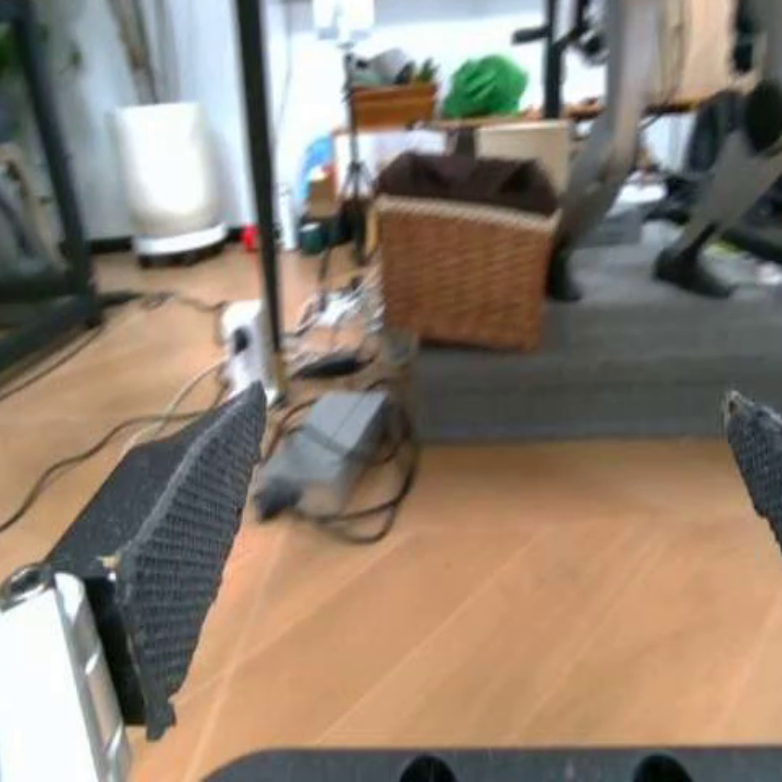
Operator: Report the depth value at the wicker basket at (465, 264).
Robot: 36.6 inches
Operator: The wicker basket at (465, 264) — real length?
Robot: 11.4 inches
